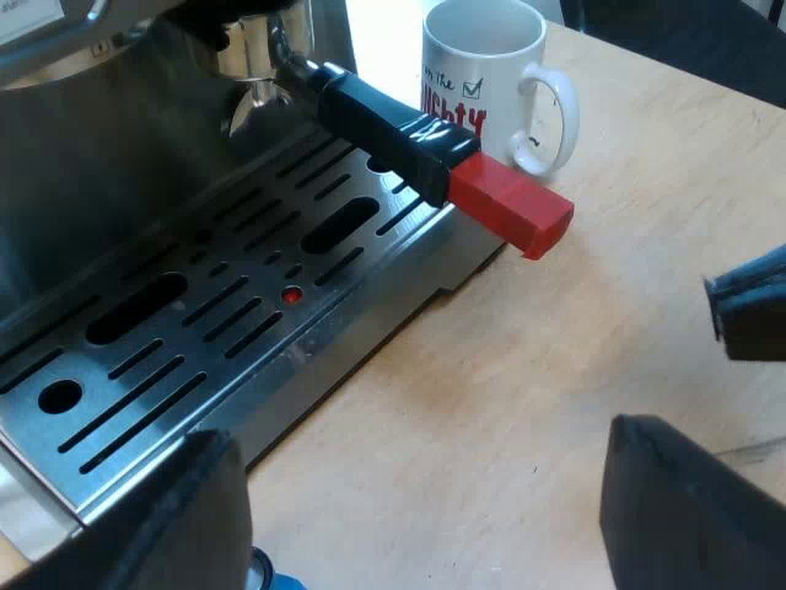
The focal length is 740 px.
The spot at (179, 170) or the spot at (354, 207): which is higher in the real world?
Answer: the spot at (179, 170)
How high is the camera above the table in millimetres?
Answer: 338 millimeters
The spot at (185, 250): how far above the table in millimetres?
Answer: 56 millimeters
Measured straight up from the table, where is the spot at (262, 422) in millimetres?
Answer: 41 millimeters
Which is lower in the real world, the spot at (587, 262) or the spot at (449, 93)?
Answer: the spot at (587, 262)
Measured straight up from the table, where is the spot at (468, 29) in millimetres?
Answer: 74 millimeters
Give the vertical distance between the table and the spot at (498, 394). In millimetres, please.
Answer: 0 millimeters
